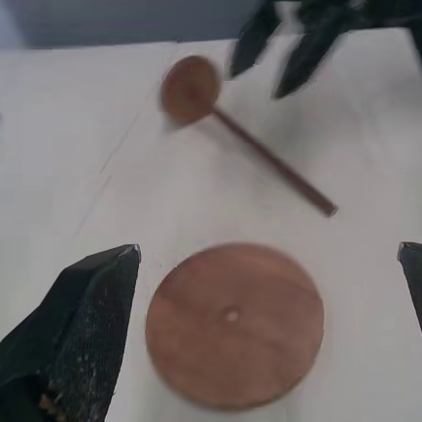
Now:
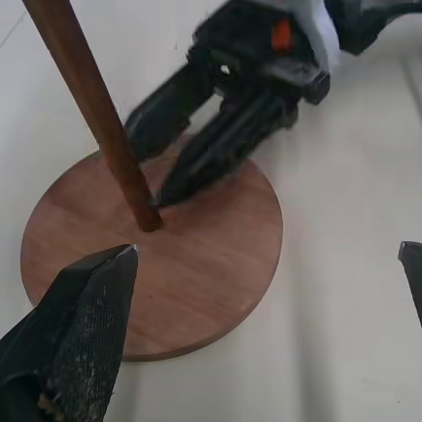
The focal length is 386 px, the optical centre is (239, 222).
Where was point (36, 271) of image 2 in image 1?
[156, 324]
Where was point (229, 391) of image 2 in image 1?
[286, 413]
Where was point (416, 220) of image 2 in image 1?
hidden
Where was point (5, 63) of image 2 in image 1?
[120, 164]
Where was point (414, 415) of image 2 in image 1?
out of view
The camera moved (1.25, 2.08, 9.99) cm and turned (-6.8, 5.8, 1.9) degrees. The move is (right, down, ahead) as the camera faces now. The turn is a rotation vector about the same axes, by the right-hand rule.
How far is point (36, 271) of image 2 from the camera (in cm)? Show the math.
Match in image 1: (156, 324)
Lens distortion: small
With the camera's turn undone = (156, 324) rotated by (6.8, -5.8, -1.9) degrees = (119, 282)
Disparity in x = 119 - 36 = 83 px
Pixels from centre = 119 - 239 = -120 px
Depth = (focal length × move right - pixels from centre × move ahead) / disparity = (386 × 1.25 - (-120) × 9.99) / 83 = (482.5 - (-1198.8)) / 83 = 1681.3 / 83 = 20.3 cm
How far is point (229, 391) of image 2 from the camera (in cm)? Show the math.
Match in image 1: (286, 413)
Lens distortion: small
With the camera's turn undone = (286, 413) rotated by (6.8, -5.8, -1.9) degrees = (251, 357)
Disparity in y = 357 - 391 = -34 px
Pixels from centre = 357 - 222 = 135 px
Depth = (focal length × move down - pixels from centre × move ahead) / disparity = (386 × 2.08 - 135 × 9.99) / (-34) = (802.88 - 1348.65) / (-34) = -545.77 / (-34) = 16.1 cm
